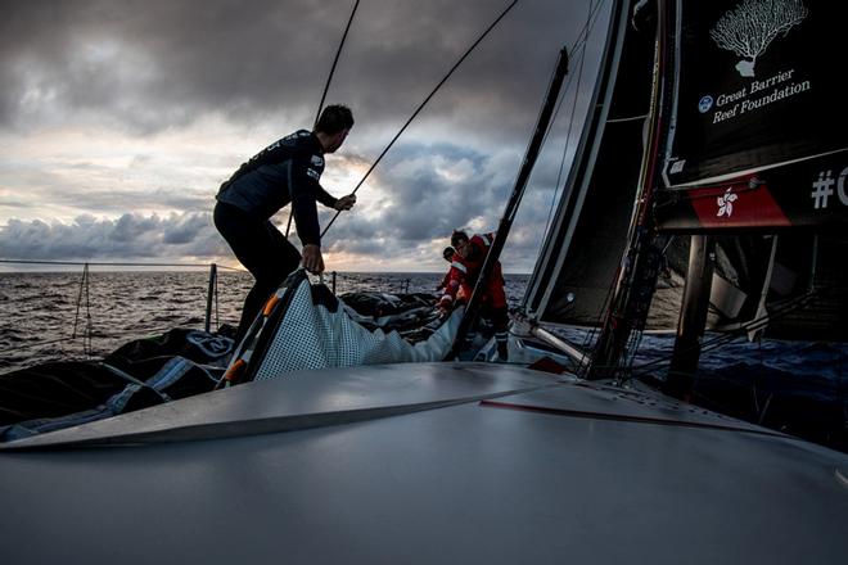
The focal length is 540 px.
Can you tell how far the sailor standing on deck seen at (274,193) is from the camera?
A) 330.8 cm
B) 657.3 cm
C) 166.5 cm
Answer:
A)
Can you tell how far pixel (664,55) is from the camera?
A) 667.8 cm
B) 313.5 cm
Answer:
B)
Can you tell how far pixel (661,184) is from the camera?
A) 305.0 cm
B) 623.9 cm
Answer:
A)
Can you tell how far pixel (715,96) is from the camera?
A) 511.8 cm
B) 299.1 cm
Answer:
B)
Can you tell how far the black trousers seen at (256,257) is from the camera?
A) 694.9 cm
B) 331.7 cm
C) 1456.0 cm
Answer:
B)
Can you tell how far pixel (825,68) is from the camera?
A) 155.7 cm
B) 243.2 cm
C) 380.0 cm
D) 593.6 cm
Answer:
B)
